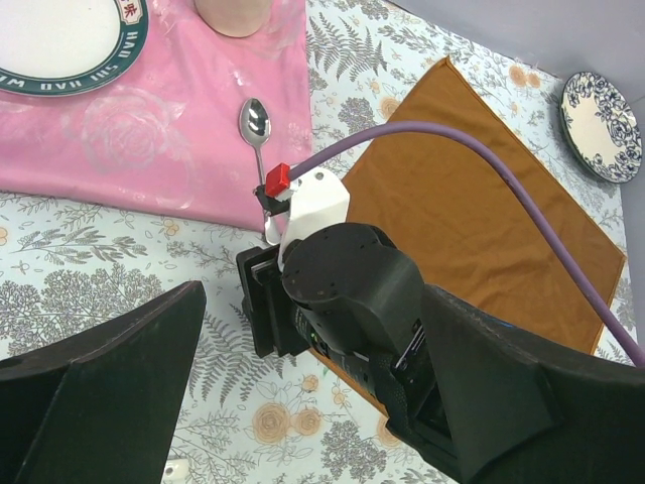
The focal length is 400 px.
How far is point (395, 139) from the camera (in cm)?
53.8
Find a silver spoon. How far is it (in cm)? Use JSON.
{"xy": [254, 116], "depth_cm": 44.4}
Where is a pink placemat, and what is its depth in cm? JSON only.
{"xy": [151, 141], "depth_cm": 40.7}
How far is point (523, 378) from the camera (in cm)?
7.7
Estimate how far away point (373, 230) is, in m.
0.22
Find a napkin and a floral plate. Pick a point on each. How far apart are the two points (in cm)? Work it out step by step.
Napkin: pixel (421, 187), depth ≈ 54.2 cm
Floral plate: pixel (597, 116), depth ≈ 73.1 cm
Gap across the image ≈ 41.5 cm
Depth gap = 73.1 - 54.2 = 18.9 cm
Distance = sqrt(gap across the image^2 + depth gap^2) = sqrt(41.5^2 + 18.9^2) = 45.6 cm
